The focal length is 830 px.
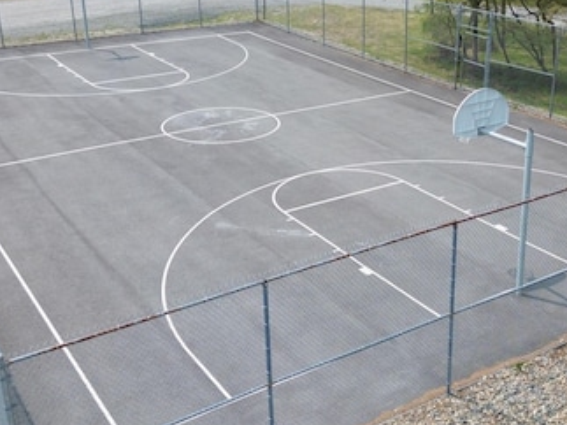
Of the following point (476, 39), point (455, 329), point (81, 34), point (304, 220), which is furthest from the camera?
point (81, 34)

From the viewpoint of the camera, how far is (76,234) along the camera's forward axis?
15.7 metres

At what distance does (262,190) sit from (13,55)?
15.6 m

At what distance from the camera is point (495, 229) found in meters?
15.1

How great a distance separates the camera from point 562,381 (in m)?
11.0

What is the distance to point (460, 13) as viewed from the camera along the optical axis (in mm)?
23476

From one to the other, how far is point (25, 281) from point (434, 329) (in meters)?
6.72

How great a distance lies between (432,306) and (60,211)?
309 inches

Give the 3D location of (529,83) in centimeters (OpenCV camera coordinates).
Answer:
(719, -377, 2376)

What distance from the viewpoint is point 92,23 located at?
33.4 metres

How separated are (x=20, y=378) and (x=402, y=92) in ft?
52.1

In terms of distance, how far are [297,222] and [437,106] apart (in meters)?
9.02

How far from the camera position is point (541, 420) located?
10260 millimetres

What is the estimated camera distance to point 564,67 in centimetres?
2326

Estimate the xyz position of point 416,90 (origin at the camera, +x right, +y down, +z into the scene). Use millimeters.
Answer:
(4017, -3671, 24695)

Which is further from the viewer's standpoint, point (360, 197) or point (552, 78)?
point (552, 78)

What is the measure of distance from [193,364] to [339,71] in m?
16.8

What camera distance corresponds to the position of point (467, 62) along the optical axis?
81.0 feet

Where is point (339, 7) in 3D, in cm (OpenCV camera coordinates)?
(239, -869, 3499)

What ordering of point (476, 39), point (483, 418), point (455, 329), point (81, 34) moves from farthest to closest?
point (81, 34)
point (476, 39)
point (455, 329)
point (483, 418)

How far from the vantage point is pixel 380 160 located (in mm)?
18867

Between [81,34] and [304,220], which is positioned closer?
[304,220]

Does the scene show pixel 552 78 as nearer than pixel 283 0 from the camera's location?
Yes
